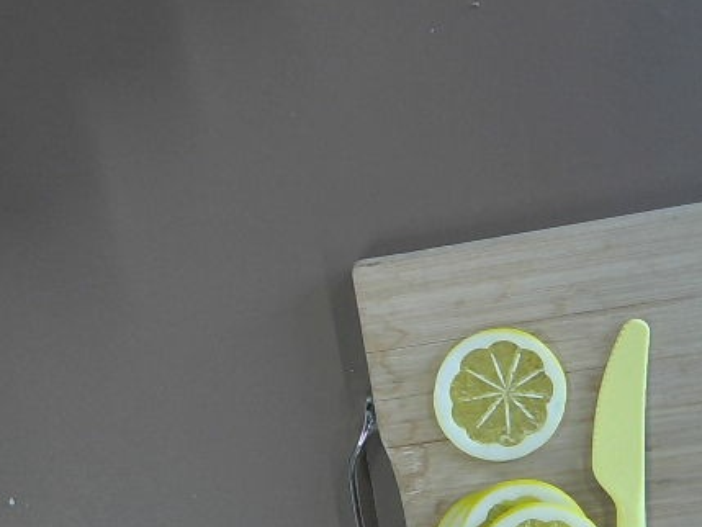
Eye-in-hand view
Q1. i need the depth for the spot at pixel column 653, row 67
A1. The depth is 33.9 centimetres.

Q2. In this picture, how far from the camera is the spot at pixel column 9, row 128?
A2. Roughly 36.0 centimetres from the viewpoint.

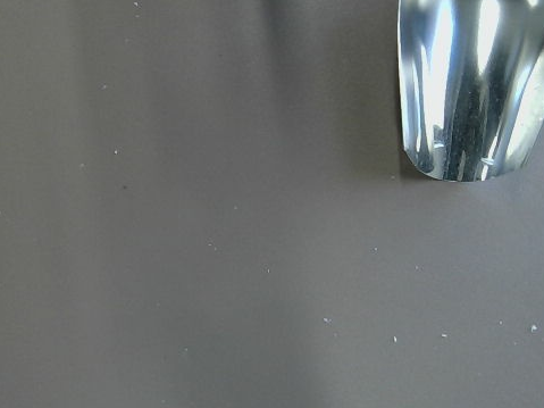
Q3. i need the depth for the spot at pixel column 55, row 326
A3. The depth is 33.8 centimetres.

Q4. In this picture, how far from the camera is the spot at pixel column 500, row 336?
A4. Roughly 31.0 centimetres from the viewpoint.

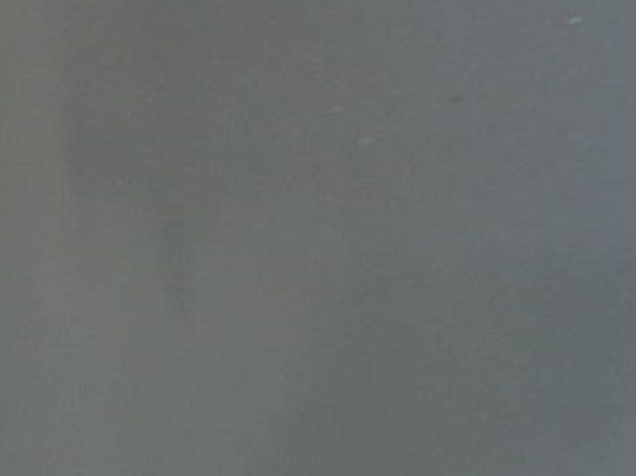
Q5. i need the depth for the spot at pixel column 569, row 440
A5. The depth is 25.9 centimetres.

Q6. In this picture, how far from the camera is the spot at pixel column 211, row 437?
A6. Roughly 28.1 centimetres from the viewpoint.

